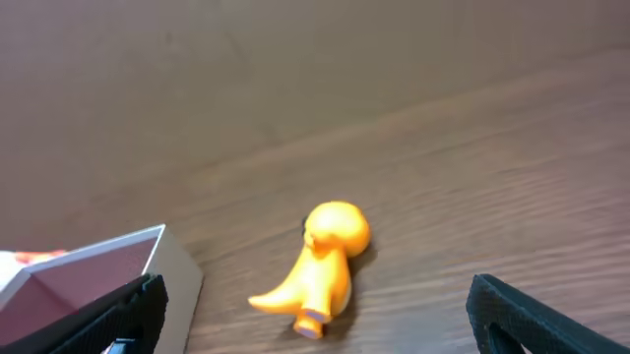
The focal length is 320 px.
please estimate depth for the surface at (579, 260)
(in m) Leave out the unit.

0.273

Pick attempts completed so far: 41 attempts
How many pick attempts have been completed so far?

So far, 41 attempts have been completed.

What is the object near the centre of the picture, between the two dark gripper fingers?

An orange toy dinosaur

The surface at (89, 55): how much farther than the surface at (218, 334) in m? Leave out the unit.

0.216

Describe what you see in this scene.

An orange toy dinosaur stands on a brown wood-look surface. Part of an open box with pale outer sides and a dark reddish inside is at the left. Two dark gripper fingers reach in from the bottom corners.

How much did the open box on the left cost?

The photo can't show what the box cost.

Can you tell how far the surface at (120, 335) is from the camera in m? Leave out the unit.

0.076

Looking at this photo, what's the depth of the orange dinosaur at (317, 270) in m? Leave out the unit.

0.276

